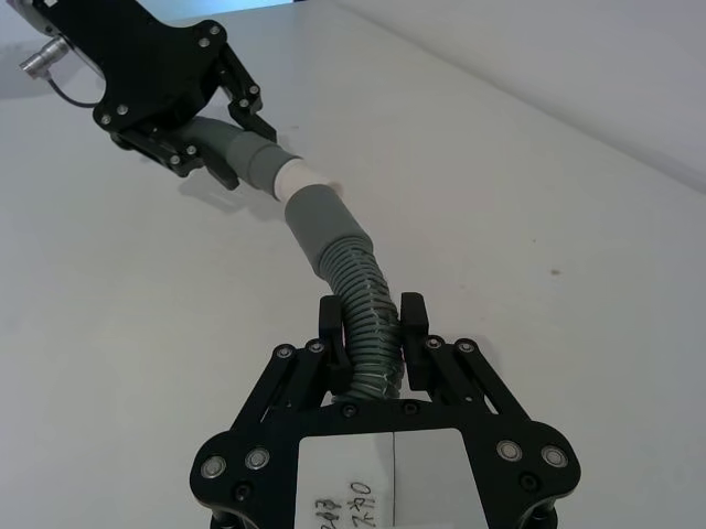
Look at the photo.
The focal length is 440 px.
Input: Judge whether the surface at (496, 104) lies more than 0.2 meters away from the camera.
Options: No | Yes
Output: Yes
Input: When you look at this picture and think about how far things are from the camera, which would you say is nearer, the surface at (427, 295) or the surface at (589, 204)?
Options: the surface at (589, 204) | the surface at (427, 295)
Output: the surface at (427, 295)
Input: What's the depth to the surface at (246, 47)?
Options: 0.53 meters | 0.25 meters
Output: 0.53 meters
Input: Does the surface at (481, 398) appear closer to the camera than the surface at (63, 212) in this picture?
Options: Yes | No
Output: Yes
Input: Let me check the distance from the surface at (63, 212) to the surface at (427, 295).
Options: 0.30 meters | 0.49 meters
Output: 0.30 meters
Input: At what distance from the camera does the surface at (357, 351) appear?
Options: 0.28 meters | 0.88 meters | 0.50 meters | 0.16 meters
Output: 0.16 meters
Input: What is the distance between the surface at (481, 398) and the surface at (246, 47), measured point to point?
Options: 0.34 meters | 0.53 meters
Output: 0.53 meters
